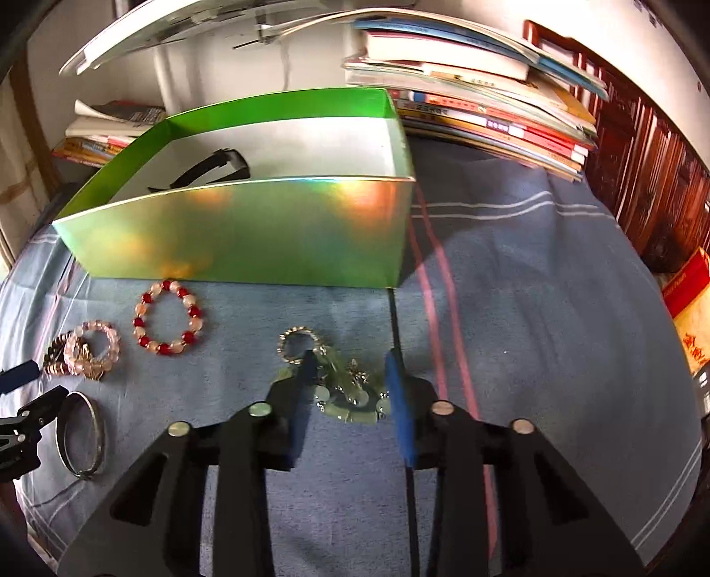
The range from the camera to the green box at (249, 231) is 0.126 m.
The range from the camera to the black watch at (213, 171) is 0.256 m.
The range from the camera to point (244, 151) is 0.276 m.
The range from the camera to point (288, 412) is 0.076 m.
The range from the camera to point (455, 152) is 0.254 m.
